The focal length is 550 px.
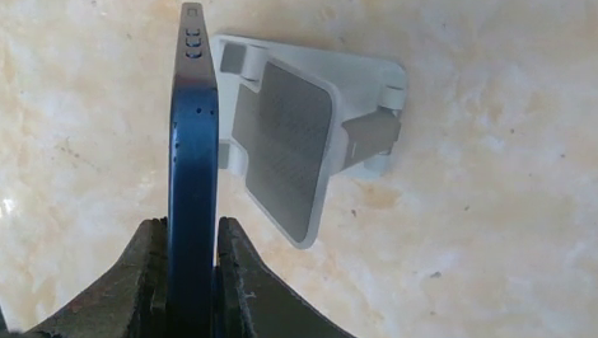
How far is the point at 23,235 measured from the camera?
357 mm

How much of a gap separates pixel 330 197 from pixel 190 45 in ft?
0.692

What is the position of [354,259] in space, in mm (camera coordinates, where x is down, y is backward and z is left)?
(54, -340, -31)

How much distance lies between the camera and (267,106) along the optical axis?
24.0 centimetres

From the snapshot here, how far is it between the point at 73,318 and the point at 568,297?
0.320 meters

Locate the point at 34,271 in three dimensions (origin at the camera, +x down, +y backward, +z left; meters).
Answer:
(0.073, -0.365, 0.186)

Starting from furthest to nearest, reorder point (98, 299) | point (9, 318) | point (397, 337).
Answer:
point (9, 318) > point (397, 337) > point (98, 299)

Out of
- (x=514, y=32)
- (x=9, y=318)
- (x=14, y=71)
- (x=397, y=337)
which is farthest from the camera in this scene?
(x=9, y=318)

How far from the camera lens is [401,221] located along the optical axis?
330 mm

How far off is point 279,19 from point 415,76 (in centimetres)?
7.9

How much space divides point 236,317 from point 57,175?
0.971 ft

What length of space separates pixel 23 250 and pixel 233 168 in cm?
17.7

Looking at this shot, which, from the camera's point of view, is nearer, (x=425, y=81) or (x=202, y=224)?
(x=202, y=224)

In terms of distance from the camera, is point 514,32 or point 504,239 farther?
point 504,239

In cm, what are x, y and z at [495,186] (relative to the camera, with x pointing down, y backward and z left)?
(0.9, -31.9, -10.5)

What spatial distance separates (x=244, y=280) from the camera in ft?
0.320

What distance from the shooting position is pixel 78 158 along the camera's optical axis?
0.335 metres

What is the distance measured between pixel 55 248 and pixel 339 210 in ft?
0.633

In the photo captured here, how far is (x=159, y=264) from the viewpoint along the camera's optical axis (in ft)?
0.350

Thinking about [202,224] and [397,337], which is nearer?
[202,224]

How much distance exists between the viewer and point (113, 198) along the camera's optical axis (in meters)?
0.342

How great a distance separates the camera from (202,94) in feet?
0.295

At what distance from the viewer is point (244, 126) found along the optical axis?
0.266 metres
